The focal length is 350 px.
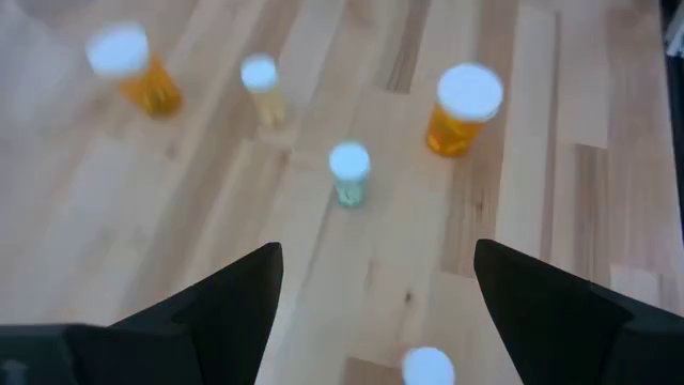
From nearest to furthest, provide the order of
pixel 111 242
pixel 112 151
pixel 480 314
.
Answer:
pixel 480 314 < pixel 111 242 < pixel 112 151

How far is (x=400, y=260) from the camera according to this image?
267mm

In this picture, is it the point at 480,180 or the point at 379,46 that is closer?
the point at 480,180

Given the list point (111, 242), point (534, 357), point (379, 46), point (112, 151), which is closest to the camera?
point (534, 357)

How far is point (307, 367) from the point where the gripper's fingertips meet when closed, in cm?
16.9

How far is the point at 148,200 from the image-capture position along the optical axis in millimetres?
289

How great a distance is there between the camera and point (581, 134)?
306 millimetres

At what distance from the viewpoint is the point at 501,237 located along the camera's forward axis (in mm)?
272

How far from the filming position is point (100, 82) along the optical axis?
1.097ft

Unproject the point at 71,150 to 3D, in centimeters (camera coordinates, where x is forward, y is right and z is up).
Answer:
(30.8, -24.7, 4.1)

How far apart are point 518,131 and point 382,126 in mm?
122

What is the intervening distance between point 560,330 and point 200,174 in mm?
286

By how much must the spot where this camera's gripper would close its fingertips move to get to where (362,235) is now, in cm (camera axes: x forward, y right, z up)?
(16.5, 0.4, -1.2)

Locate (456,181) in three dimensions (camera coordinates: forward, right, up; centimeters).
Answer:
(29.0, 9.4, 1.2)

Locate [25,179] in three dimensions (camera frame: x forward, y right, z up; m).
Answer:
(0.298, -0.278, 0.015)

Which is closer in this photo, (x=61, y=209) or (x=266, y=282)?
(x=266, y=282)

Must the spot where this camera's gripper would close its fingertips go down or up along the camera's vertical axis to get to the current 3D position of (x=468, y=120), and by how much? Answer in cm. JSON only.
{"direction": "up", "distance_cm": 7.1}

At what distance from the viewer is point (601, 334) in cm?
5.9

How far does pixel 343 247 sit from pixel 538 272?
199 mm

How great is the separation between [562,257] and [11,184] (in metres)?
0.462

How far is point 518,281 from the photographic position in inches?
3.24

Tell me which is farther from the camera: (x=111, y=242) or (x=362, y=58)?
(x=362, y=58)

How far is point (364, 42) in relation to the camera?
1.134 feet

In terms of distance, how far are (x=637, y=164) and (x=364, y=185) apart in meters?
0.241

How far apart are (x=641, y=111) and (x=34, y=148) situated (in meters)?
0.555

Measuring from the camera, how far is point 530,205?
28.2cm

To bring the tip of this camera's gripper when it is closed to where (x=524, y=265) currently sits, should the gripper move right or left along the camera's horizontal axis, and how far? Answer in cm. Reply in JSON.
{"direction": "right", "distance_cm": 3.3}
